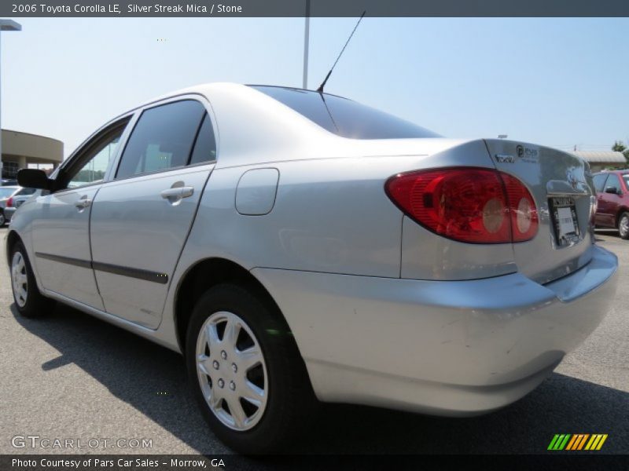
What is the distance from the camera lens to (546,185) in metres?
1.74

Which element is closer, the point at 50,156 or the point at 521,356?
the point at 521,356

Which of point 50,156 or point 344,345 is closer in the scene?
point 344,345

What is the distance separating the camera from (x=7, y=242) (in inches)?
169

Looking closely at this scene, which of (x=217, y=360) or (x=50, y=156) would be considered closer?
(x=217, y=360)

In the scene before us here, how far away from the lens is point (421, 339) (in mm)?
1433

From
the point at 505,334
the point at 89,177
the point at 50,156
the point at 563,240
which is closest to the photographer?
the point at 505,334

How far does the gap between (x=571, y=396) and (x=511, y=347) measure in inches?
56.9

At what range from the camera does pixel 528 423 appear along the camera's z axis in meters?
2.23

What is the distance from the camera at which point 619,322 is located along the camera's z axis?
3.89 m

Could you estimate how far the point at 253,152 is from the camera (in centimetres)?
200

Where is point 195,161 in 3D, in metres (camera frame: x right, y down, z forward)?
(-0.59, -0.37, 2.36)

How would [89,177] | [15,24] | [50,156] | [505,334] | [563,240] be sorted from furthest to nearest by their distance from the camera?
[50,156]
[15,24]
[89,177]
[563,240]
[505,334]

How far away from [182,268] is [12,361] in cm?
172

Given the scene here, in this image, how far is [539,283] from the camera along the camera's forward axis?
163 centimetres

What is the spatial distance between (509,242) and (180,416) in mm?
1721

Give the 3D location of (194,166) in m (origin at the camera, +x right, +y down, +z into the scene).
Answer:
(-0.58, -0.33, 2.29)

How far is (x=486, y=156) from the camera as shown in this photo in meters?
1.54

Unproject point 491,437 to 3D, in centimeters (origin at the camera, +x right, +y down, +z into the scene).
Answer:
(77, 89, 209)

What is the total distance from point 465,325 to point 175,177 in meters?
1.56

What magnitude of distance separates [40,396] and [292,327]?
167 centimetres

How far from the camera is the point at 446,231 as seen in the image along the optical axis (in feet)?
4.73

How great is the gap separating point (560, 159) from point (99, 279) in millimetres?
2510
